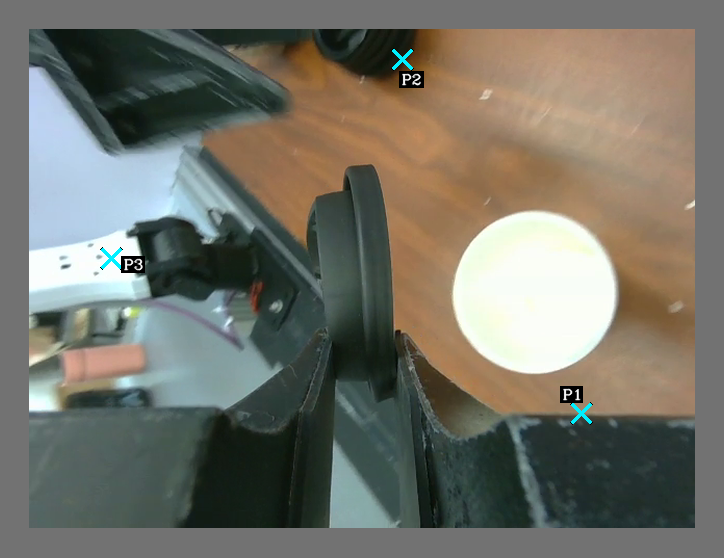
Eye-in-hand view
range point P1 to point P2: 42.2 centimetres
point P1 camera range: 3.3 centimetres
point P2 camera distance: 38.9 centimetres
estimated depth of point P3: 41.9 centimetres
